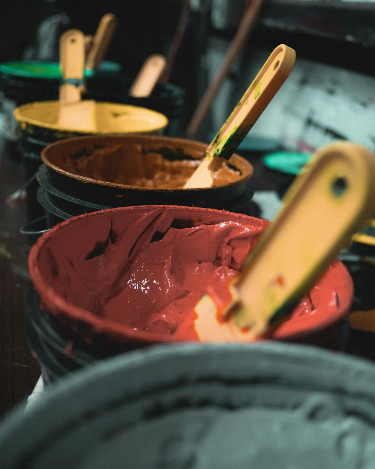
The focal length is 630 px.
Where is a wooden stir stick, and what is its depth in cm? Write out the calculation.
Location: (244, 114)
Edge pixels: (193, 187), (290, 48)
Apparent size = sqrt((290 - 193)**2 + (187 - 48)**2) = 169 px
Actual size ~ 13.5 cm
Depth = focal length * actual size / apparent size = 630 * 13.5 / 169 = 50.3 cm
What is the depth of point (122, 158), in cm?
62.3
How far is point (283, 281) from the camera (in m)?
0.357
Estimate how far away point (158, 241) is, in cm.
49.3
